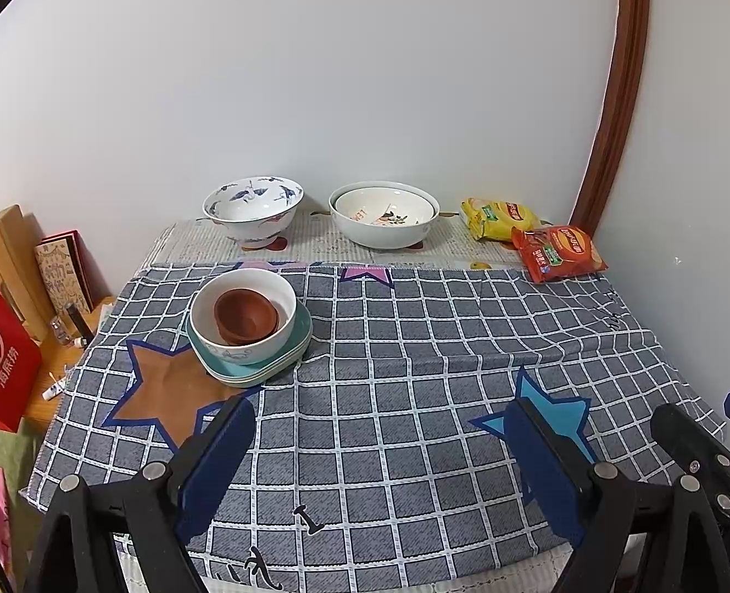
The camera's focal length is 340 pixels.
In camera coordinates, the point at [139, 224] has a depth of 63.3 centimetres.
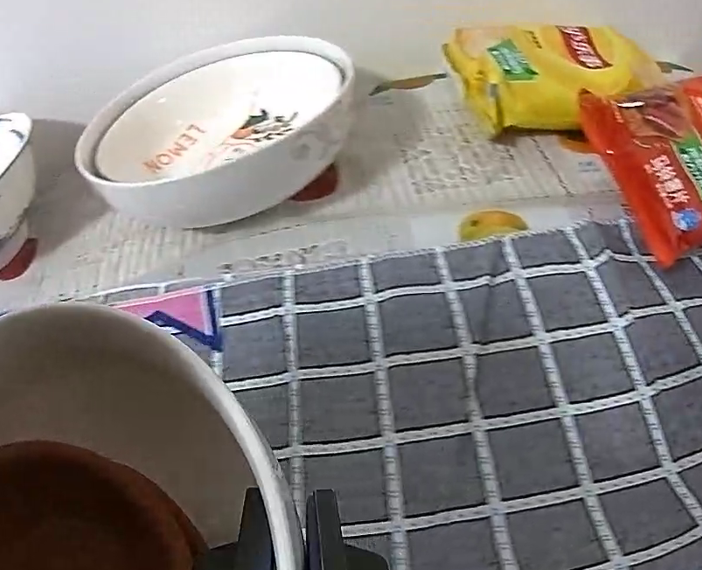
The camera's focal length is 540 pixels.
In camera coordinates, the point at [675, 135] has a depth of 26.3 centimetres.
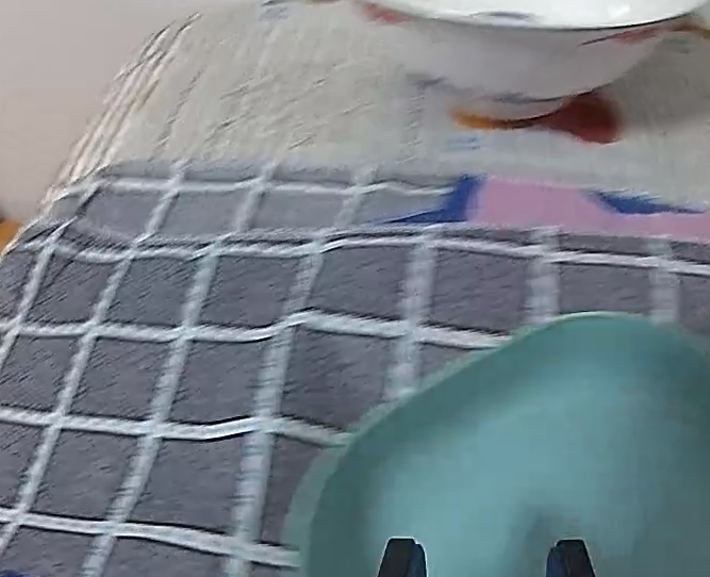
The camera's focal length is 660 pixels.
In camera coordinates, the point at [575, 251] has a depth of 22.6 centimetres.
